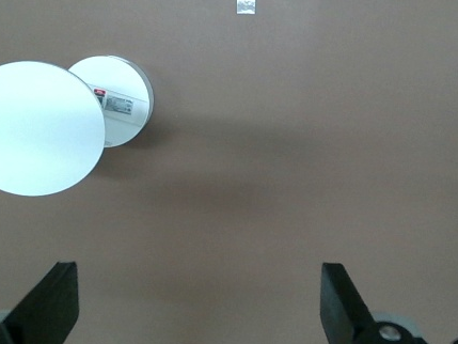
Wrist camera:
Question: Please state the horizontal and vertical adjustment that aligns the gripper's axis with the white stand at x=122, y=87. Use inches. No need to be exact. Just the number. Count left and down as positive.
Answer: 5, -3

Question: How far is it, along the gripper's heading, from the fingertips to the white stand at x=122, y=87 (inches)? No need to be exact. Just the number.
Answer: 14

